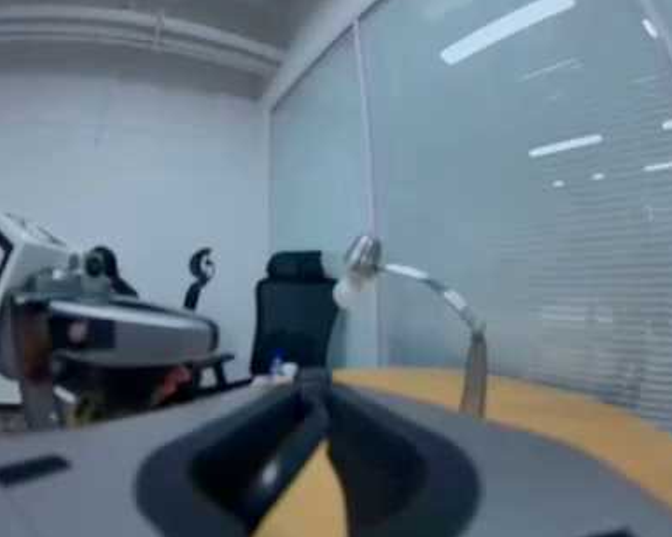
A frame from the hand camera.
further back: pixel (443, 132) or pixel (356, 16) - pixel (356, 16)
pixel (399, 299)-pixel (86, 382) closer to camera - pixel (86, 382)
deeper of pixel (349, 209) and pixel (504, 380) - pixel (349, 209)
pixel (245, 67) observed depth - 1.746 meters
